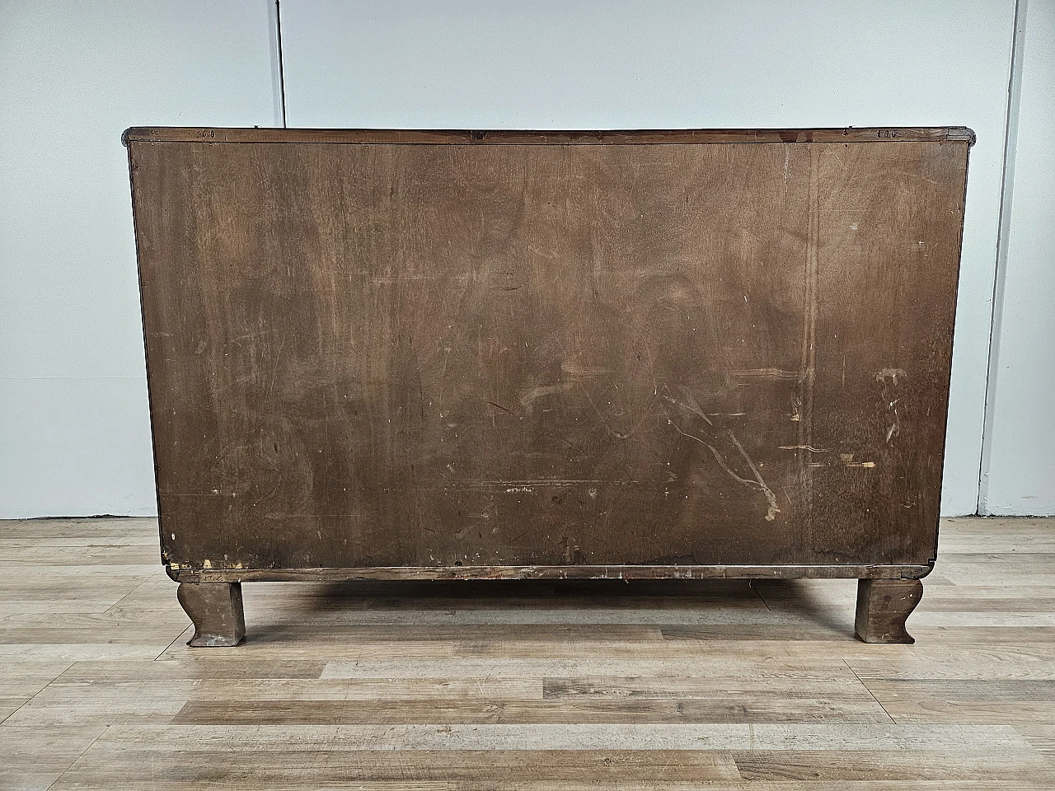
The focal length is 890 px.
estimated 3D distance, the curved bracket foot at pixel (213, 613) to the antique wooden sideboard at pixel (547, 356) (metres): 0.74
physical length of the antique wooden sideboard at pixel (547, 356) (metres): 1.31
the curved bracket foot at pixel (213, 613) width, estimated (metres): 0.13
